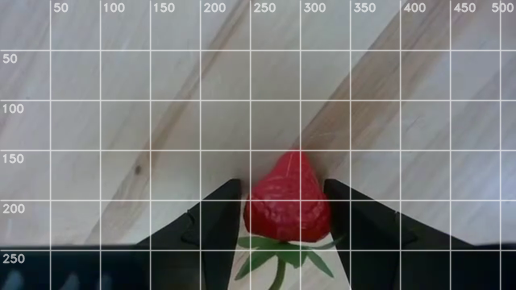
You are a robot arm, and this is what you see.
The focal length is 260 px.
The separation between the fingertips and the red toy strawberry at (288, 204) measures twenty-one millimetres.
